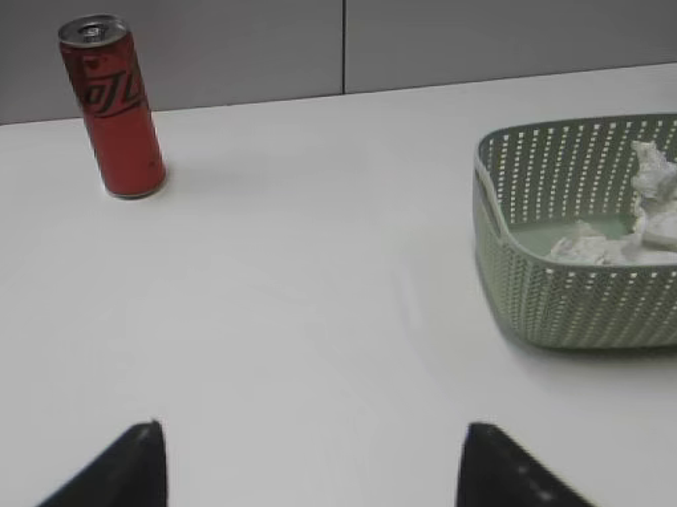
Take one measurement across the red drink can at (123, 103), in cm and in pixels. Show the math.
True size: about 5.2 cm
Edge pixels: (82, 116), (146, 97)
Apparent size = sqrt((146 - 82)^2 + (116 - 97)^2) = 67 px
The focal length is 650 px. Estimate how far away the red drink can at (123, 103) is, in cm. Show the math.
Depth = focal length * true size / apparent size = 650 * 5.2 / 67 = 50.4 cm
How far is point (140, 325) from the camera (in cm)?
46.3
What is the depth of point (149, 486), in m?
0.107
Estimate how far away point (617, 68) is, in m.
0.697
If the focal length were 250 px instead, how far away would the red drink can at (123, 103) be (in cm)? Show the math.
Depth = focal length * true size / apparent size = 250 * 5.2 / 67 = 19.4 cm
